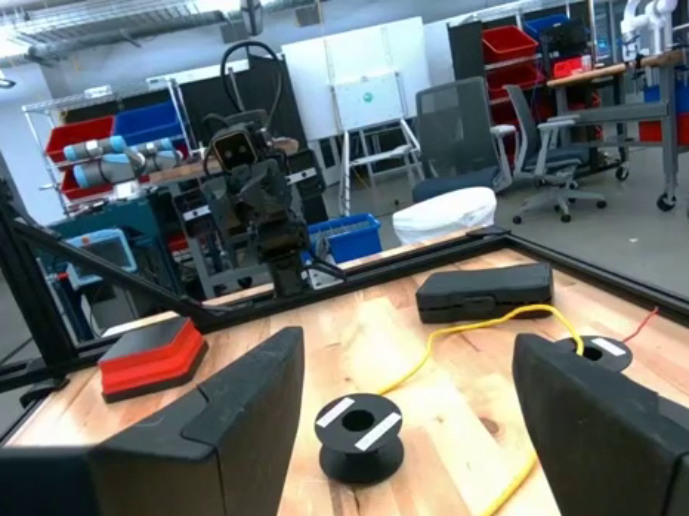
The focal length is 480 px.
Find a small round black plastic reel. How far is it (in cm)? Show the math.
Position in the image: (360, 419)
Edges: (357, 393), (361, 483)
Size in the image = sqrt((361 - 357)^2 + (483 - 393)^2) = 90 px
Physical size: about 6.9 cm
Depth = focal length * physical size / size in the image = 480 * 6.9 / 90 = 36.8 cm
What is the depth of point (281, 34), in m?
4.855
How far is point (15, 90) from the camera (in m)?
4.553
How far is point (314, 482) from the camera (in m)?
0.370
